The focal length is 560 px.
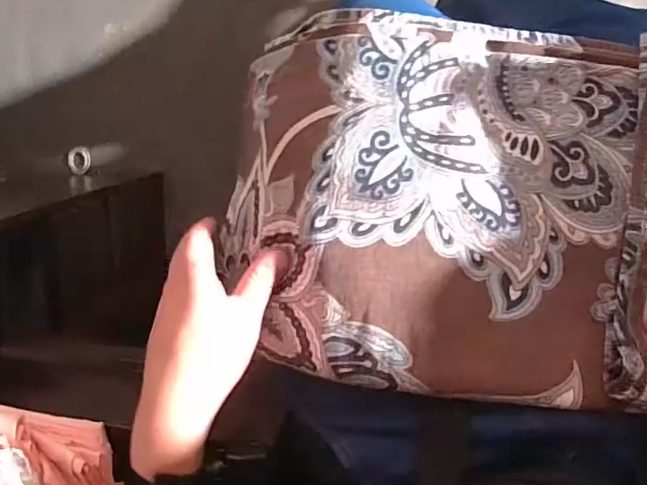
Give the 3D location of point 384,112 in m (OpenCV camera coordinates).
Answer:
(0.039, -0.086, 0.361)

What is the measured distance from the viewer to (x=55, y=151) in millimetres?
1247

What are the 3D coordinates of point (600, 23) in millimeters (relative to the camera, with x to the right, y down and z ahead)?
(256, -217, 454)

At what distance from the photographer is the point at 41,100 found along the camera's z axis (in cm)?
123.2

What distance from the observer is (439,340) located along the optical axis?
1.130 feet

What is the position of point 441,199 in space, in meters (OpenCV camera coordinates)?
(0.076, -0.028, 0.352)

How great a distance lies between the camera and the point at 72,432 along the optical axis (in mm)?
416

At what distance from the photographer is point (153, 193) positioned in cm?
114.7

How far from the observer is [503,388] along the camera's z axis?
32.5 cm

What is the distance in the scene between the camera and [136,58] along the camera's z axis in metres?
1.150

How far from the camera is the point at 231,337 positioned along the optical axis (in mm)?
363

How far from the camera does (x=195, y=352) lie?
0.350m
